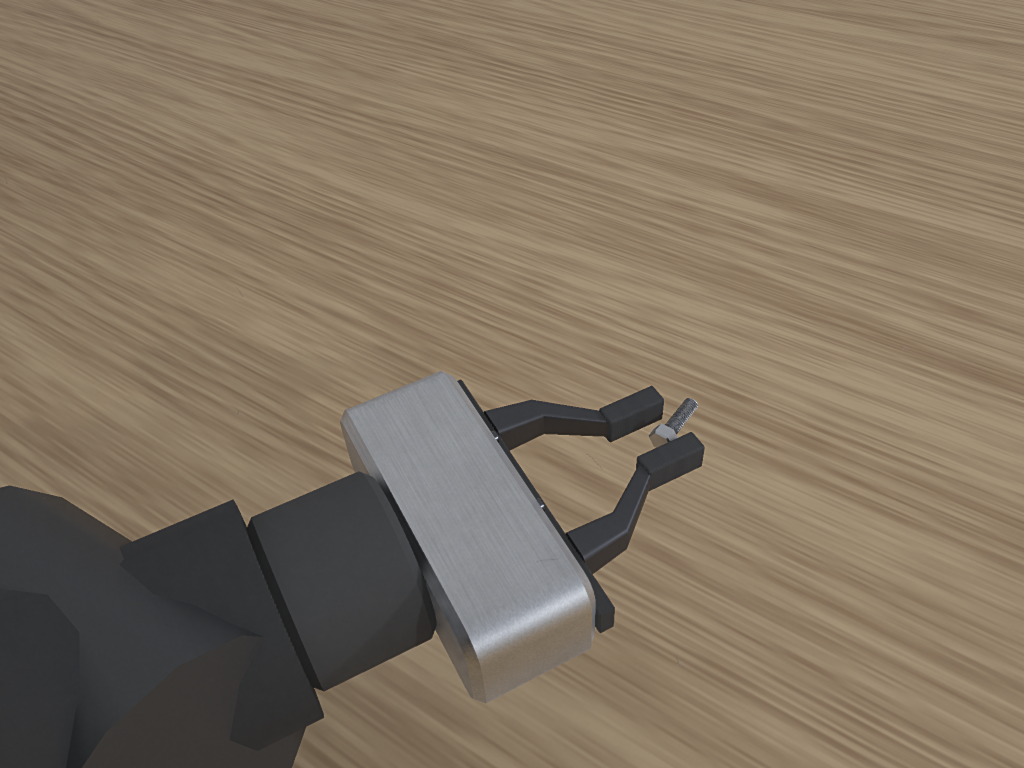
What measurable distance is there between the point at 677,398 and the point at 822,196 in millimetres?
275

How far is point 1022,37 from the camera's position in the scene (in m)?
0.99

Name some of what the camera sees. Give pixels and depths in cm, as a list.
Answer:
- bolt [674,424]: 36.4 cm

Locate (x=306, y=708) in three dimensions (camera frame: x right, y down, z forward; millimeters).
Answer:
(-64, 100, 297)

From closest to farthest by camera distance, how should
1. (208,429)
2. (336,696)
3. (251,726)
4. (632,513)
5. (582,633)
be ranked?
(251,726) < (582,633) < (632,513) < (336,696) < (208,429)

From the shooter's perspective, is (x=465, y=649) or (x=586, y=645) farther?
(x=586, y=645)

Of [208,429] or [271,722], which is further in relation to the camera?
[208,429]

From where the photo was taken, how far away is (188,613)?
0.913 feet

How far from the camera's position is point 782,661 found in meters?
0.40

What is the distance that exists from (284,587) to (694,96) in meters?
0.70

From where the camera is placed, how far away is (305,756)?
1.201 ft

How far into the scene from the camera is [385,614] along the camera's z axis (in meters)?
0.30

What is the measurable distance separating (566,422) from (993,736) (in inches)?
8.05

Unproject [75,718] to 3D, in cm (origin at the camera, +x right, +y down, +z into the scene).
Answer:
(-11.1, 8.5, 24.4)

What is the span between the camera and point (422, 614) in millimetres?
310

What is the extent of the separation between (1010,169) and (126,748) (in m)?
0.75

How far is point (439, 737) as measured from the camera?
0.37m

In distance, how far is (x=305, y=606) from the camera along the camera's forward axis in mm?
295
